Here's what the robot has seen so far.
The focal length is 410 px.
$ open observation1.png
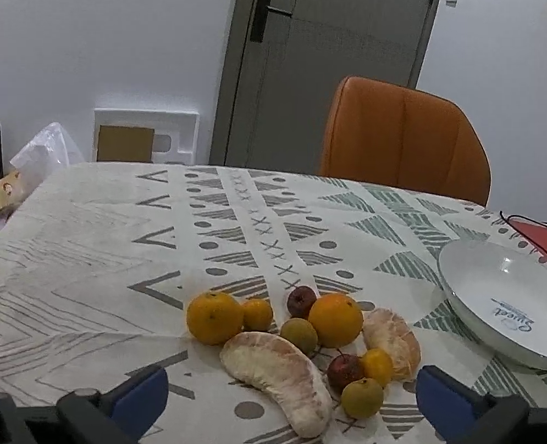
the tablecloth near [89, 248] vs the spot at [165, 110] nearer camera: The tablecloth near [89, 248].
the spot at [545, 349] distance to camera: 32.2 centimeters.
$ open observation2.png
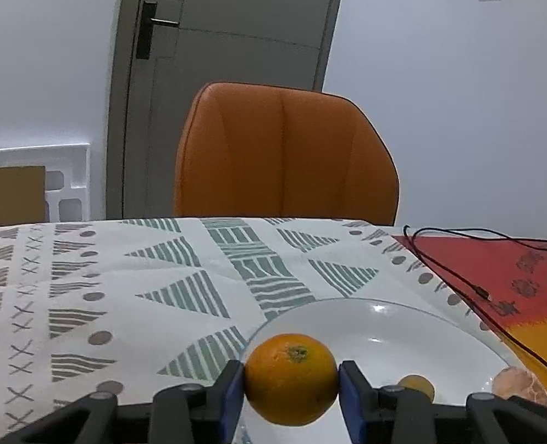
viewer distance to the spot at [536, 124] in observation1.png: 108.6 centimeters.
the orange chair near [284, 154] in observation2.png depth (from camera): 80.4 centimeters.
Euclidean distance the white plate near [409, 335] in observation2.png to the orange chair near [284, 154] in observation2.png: 55.9 centimeters.
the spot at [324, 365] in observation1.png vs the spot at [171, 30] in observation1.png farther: The spot at [171, 30] in observation1.png.
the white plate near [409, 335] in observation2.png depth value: 29.8 centimeters.
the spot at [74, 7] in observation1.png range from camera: 138.4 centimeters.
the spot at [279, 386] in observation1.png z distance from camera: 23.8 centimeters.
